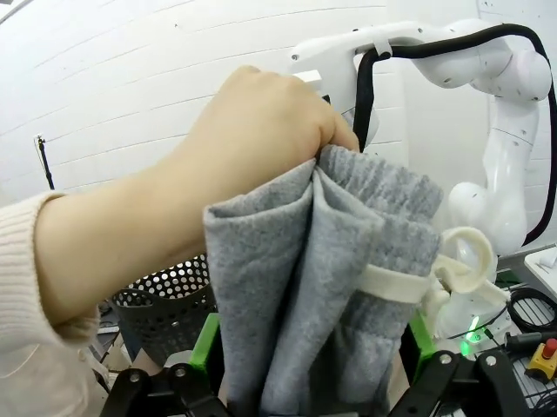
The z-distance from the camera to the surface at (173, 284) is 2.3ft.
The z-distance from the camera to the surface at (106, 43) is 5.0ft.
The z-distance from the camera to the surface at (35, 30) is 4.7ft.
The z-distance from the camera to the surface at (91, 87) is 5.3ft.
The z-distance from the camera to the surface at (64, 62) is 5.1ft.
